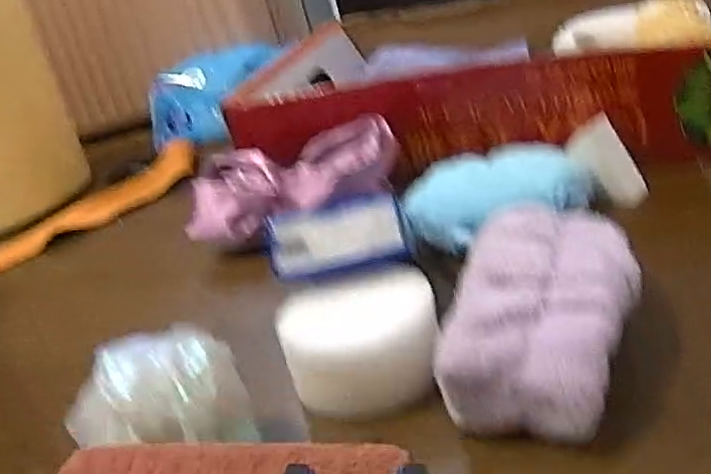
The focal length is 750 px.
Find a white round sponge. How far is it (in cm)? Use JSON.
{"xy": [359, 341], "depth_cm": 26.0}
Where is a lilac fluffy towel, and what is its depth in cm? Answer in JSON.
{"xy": [548, 286], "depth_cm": 24.4}
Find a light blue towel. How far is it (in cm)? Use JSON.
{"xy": [464, 192], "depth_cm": 33.4}
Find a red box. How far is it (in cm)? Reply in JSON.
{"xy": [693, 100], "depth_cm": 35.2}
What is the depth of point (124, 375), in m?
0.252
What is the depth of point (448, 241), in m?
0.339
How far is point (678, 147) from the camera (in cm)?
37.0
